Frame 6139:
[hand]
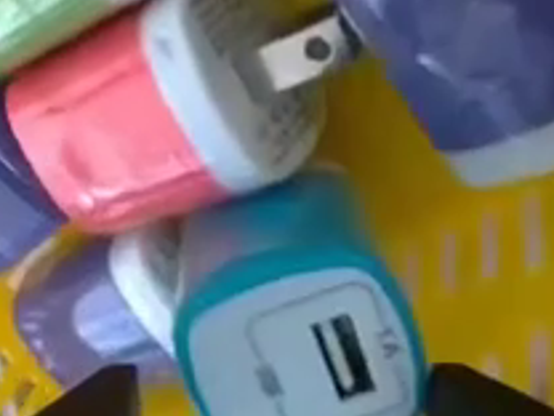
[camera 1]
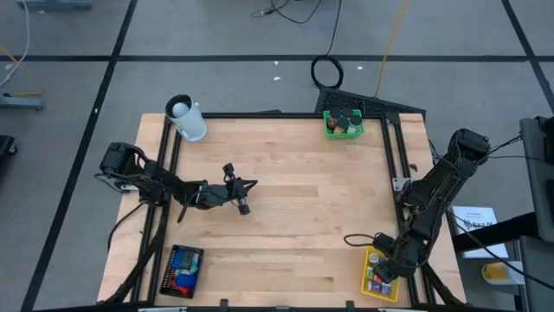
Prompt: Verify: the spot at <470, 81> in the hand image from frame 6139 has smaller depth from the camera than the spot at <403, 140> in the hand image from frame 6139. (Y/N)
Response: Y

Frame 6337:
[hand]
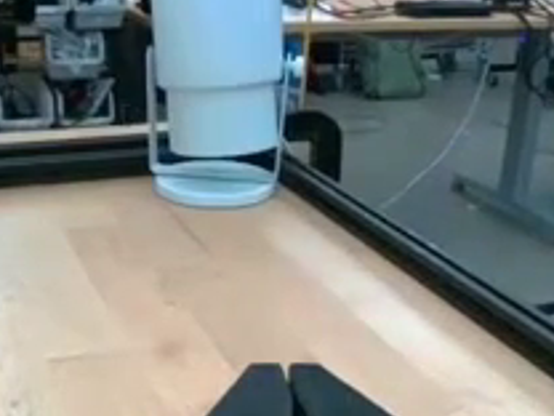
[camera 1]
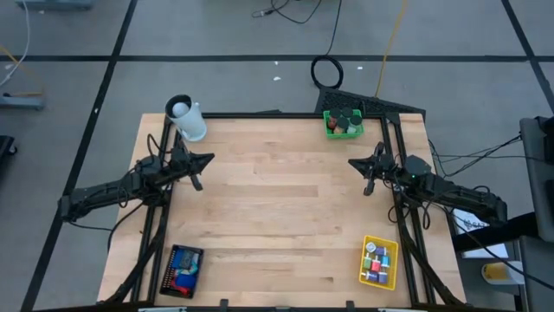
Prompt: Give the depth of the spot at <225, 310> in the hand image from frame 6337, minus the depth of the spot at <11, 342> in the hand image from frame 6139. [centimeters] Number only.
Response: 37.9

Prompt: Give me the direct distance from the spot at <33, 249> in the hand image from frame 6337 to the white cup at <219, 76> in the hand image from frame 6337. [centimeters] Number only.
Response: 20.0

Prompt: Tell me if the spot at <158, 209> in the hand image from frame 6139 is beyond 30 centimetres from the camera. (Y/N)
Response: N

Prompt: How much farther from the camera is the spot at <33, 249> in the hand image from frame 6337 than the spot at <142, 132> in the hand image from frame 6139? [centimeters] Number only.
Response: 49.7

